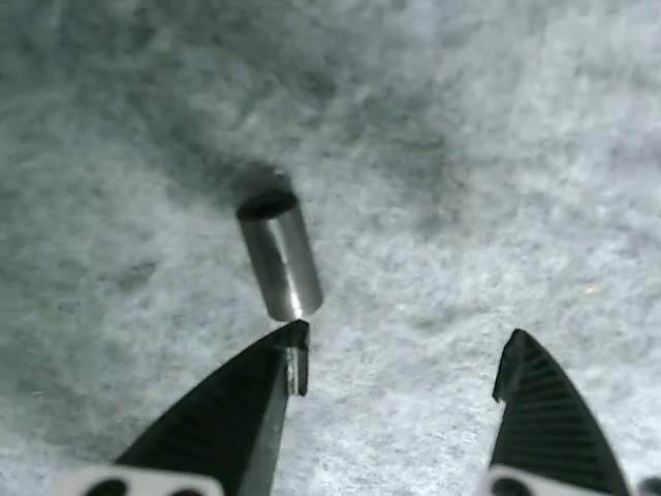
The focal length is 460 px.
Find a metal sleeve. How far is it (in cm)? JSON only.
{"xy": [279, 252], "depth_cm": 13.0}
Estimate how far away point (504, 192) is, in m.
0.128
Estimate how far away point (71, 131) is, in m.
0.126
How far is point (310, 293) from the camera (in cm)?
14.0
